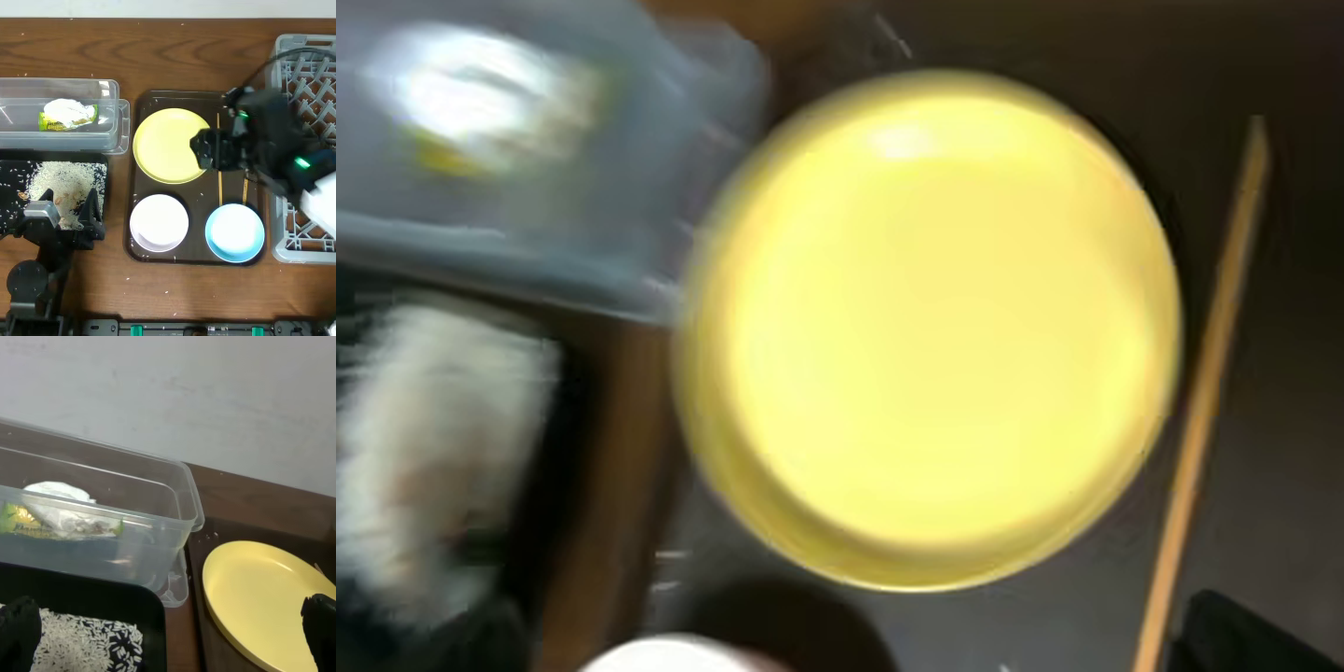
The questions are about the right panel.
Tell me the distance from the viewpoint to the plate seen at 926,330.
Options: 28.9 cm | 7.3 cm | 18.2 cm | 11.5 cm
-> 28.9 cm
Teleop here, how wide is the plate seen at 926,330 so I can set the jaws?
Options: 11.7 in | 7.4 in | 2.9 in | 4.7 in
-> 7.4 in
